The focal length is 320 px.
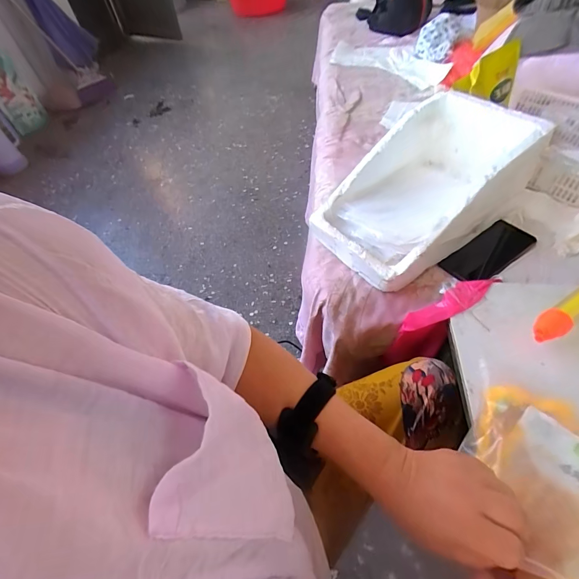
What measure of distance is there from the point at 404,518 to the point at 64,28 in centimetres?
290.6

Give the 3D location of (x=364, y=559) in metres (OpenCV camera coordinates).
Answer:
(0.151, 0.543, 0.651)

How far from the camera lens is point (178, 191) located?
149.7cm

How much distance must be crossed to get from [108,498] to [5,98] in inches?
104.85

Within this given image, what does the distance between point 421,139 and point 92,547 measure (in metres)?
0.721

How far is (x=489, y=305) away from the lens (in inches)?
17.64

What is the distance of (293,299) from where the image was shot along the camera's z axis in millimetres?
1046

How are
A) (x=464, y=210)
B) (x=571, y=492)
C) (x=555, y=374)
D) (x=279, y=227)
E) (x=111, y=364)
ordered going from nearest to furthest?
(x=111, y=364) → (x=571, y=492) → (x=555, y=374) → (x=464, y=210) → (x=279, y=227)

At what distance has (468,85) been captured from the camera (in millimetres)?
687

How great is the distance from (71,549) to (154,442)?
0.183ft

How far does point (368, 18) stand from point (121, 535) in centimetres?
182.9

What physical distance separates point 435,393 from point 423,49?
3.899 feet

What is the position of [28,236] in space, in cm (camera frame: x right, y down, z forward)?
(-13.0, -2.7, 16.1)

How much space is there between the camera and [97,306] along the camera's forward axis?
0.174 meters

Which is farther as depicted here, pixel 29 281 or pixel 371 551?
pixel 371 551

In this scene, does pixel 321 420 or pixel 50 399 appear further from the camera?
pixel 321 420

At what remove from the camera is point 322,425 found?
29.2cm

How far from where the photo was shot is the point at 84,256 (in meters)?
0.179

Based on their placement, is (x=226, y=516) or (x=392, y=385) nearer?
(x=226, y=516)

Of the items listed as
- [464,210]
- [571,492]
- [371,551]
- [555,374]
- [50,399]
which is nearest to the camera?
[50,399]

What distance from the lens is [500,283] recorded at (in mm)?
471

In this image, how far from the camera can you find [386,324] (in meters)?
0.521

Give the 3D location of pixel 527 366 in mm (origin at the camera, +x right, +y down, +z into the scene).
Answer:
(291, 94, 396)
